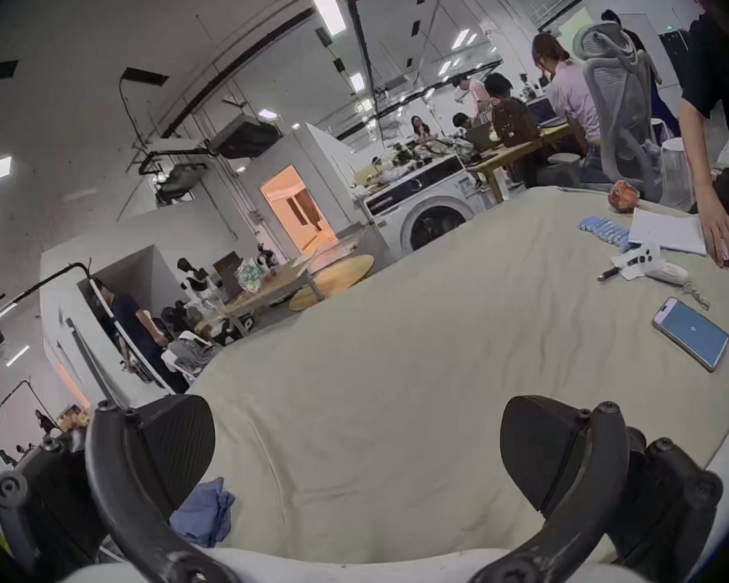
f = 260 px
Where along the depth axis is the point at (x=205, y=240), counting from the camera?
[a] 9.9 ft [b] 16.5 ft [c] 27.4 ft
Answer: b
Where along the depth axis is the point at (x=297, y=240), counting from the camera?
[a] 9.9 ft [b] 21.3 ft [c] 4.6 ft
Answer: b
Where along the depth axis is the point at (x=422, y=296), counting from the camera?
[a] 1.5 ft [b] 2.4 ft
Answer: b
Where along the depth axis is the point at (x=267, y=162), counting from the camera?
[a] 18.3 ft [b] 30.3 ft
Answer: a
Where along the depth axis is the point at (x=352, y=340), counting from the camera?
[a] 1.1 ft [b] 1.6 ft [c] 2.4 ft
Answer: c
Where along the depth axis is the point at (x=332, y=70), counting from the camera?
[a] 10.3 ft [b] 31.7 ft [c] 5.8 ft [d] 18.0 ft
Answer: d
